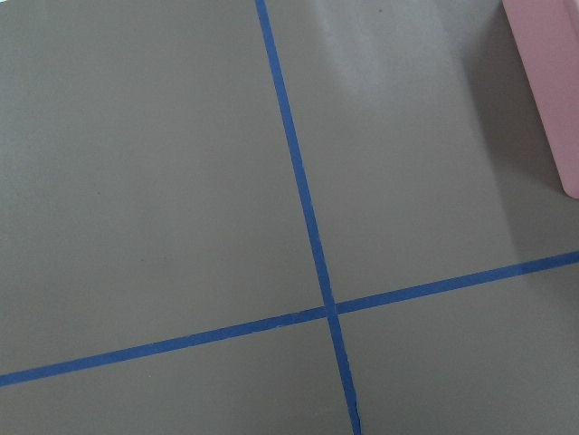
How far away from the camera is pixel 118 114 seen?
0.432m

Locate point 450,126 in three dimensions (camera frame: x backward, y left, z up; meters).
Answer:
(-0.409, -0.156, 0.091)

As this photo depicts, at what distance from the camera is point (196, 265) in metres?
0.397

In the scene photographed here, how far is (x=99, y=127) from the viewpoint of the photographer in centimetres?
43.0

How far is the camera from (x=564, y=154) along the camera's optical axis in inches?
14.74

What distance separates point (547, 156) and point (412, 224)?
0.475 ft

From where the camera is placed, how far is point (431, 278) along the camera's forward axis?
383mm

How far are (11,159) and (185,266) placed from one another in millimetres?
217

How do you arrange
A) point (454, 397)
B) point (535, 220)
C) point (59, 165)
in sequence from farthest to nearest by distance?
point (59, 165) → point (535, 220) → point (454, 397)

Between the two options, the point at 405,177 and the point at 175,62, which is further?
the point at 175,62

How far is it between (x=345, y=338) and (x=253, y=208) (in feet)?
0.481

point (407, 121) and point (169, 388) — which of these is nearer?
point (169, 388)

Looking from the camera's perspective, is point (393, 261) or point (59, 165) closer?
point (393, 261)

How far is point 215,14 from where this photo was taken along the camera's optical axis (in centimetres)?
44.8

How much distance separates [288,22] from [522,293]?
350 mm

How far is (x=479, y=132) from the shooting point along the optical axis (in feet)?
1.332

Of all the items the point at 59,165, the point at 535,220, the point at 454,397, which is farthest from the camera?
the point at 59,165

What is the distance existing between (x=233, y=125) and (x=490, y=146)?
0.250 metres

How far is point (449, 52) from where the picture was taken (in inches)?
16.69

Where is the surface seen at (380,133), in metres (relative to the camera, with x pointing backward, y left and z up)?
(-0.412, -0.088, 0.084)

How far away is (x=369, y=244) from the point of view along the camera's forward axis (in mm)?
392

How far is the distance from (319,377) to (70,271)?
25.6 centimetres

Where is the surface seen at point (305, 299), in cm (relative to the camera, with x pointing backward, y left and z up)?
(-38.6, -1.4, -7.3)
